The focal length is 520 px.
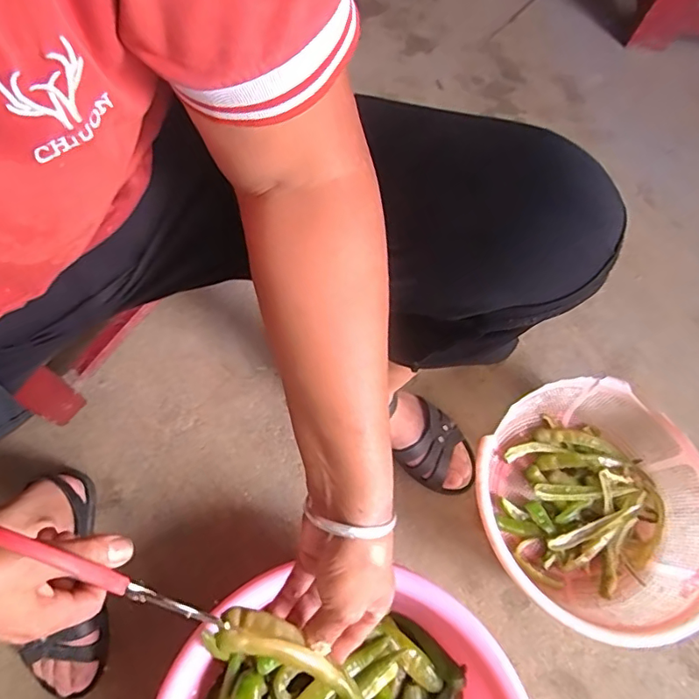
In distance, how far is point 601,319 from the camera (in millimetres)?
840

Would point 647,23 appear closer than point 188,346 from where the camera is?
No

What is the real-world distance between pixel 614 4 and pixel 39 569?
135.0 cm

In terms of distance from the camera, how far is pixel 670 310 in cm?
85.9

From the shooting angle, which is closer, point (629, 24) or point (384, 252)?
point (384, 252)

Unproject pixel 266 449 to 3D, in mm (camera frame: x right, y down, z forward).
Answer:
(-116, 136, 711)

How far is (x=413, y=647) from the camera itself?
579 mm

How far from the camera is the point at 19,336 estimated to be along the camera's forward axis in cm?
34.8

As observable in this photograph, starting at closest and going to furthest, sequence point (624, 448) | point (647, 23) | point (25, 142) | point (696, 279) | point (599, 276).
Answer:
point (25, 142) → point (599, 276) → point (624, 448) → point (696, 279) → point (647, 23)

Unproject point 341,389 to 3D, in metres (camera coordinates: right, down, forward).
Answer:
(-0.006, 0.024, 0.324)

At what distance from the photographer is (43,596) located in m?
0.320

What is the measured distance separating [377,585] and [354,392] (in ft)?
0.417

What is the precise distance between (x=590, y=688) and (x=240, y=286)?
26.54 inches

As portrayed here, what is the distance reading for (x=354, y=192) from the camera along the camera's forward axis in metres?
0.298

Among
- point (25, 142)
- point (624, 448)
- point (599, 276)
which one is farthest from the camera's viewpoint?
point (624, 448)

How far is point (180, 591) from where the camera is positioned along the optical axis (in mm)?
627

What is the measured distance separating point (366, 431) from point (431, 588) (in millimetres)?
301

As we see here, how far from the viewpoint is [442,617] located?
55.9 cm

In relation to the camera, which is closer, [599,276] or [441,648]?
[599,276]

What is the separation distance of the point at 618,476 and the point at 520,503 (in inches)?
4.89

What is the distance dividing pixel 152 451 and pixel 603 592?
23.17 inches

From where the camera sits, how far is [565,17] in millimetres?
1031

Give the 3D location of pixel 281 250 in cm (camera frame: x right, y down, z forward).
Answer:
(-4.1, -5.9, 30.1)
